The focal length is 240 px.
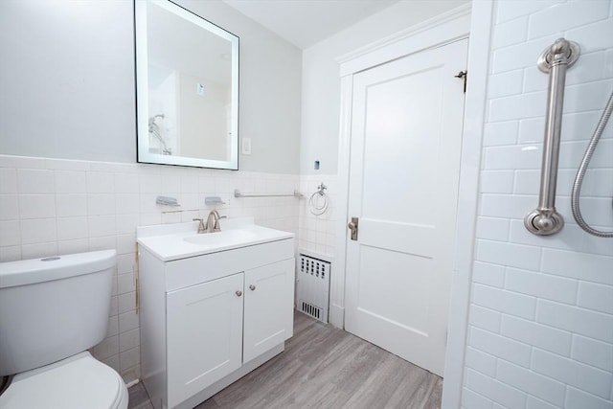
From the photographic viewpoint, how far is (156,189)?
1425mm

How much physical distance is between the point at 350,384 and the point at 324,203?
1288 mm

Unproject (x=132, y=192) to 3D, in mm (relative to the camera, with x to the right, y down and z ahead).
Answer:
(-984, -70, 1341)

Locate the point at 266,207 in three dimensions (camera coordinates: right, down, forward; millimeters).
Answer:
(-342, 25, 2037)

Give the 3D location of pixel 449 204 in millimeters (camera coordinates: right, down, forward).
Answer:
(867, 0, 1435)

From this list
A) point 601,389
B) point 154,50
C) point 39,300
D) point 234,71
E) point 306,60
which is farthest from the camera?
point 306,60

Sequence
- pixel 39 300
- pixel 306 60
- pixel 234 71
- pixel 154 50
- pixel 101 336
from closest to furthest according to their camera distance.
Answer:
pixel 39 300 → pixel 101 336 → pixel 154 50 → pixel 234 71 → pixel 306 60

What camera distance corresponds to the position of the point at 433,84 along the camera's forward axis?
1481 millimetres

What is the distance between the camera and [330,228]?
81.0 inches

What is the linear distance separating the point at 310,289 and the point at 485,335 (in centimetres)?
146

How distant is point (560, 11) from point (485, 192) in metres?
0.59

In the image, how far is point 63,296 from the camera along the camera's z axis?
39.6 inches

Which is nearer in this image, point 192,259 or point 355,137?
point 192,259

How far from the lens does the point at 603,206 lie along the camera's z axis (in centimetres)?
70

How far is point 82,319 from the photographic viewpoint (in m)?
1.06

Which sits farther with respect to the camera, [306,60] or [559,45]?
[306,60]

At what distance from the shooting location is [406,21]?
62.2 inches

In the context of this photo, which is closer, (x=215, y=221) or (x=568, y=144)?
(x=568, y=144)

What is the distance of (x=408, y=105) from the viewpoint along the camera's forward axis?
5.23 ft

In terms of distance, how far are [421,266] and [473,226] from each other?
75 cm

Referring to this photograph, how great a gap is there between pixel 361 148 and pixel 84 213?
173 cm

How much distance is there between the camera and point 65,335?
1.02m

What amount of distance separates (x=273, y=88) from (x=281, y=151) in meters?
0.53
